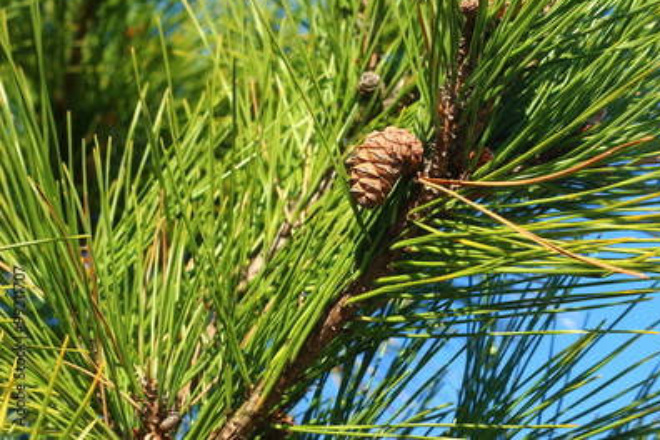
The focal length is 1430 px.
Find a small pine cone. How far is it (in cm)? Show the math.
Pixel: (382, 164)
Opposite edges: (354, 199), (409, 132)
Apparent size = √((409 - 354)² + (199 - 132)²) = 87 px
Real size ≈ 4.4 cm
Depth = focal length · real size / apparent size = 1430 · 4.4 / 87 = 72.3 cm
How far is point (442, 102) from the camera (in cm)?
75.0
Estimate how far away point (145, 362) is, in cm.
79.0
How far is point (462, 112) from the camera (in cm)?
74.2
